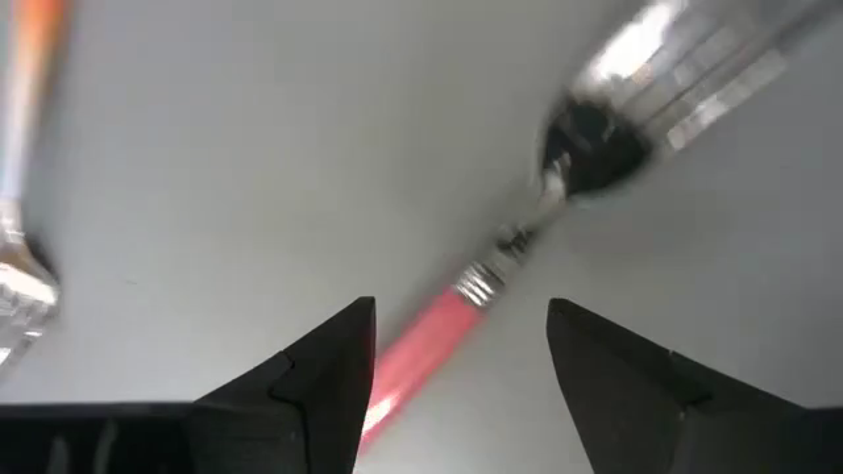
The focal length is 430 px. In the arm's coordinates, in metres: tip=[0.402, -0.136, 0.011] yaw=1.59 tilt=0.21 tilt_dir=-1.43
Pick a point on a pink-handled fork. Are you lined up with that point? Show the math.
Pink-handled fork: pixel (435, 335)
Where the gripper would land: (468, 299)
Error right in the image ≈ -0.009 m
Error up in the image ≈ -0.013 m
Image right, in the arm's axes = (cos(yaw), sin(yaw)) = (cos(1.59), sin(1.59)) = (-0.019, 1.000)
Image up, in the arm's axes = (-sin(yaw), cos(yaw)) = (-1.000, -0.019)
Move = error right · image right + error up · image up = -0.009 · (-0.019, 1.000) + (-0.013) · (-1.000, -0.019) = (0.013, -0.009) m
New position = tip + move = (0.402, -0.136) + (0.013, -0.009) = (0.415, -0.145) m
Distance to move = √(0.013² + (-0.009)²) = 0.016 m
Lined up (within 0.02 m)? 0.016 < 0.02, so yes
